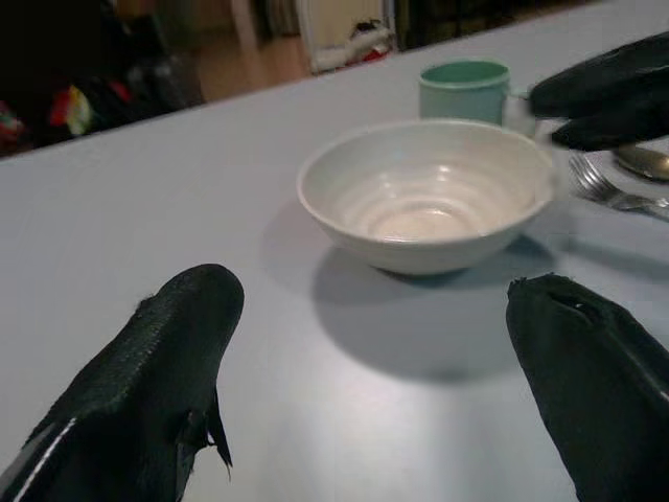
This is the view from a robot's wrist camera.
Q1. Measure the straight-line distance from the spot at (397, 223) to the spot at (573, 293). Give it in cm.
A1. Approximately 24.1 centimeters

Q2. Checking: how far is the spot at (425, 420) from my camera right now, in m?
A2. Approximately 0.210 meters

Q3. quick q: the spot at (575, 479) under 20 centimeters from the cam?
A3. Yes

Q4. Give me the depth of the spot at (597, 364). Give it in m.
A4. Approximately 0.070 meters

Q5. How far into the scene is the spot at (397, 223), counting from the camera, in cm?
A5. Approximately 31.8 centimeters

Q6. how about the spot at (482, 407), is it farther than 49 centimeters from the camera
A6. No

